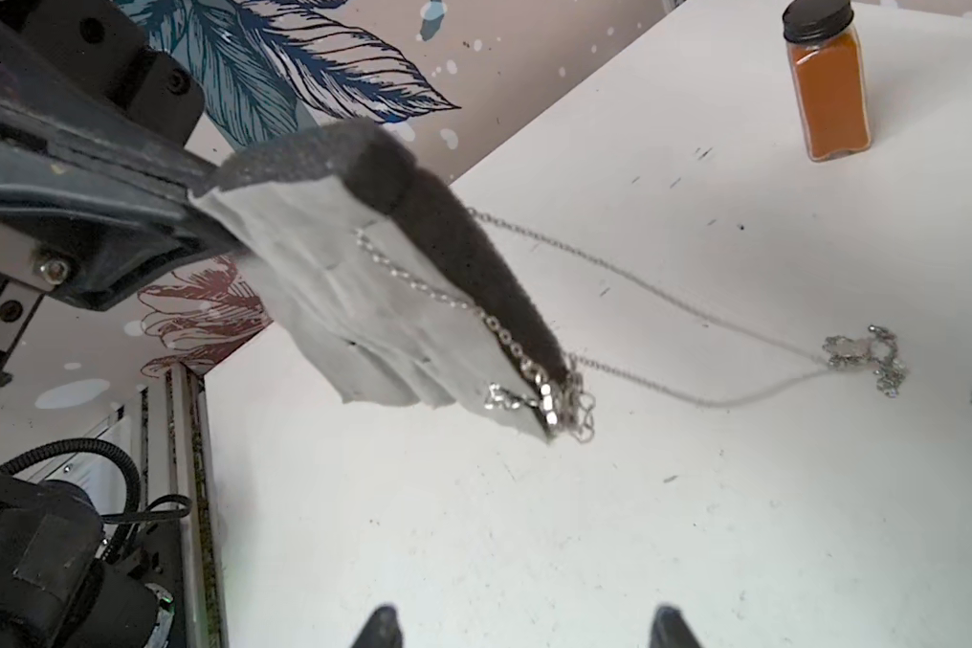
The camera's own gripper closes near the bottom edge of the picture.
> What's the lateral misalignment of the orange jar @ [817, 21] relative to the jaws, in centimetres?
18.7 centimetres right
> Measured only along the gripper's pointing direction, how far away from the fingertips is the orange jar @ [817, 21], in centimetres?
37.9 centimetres
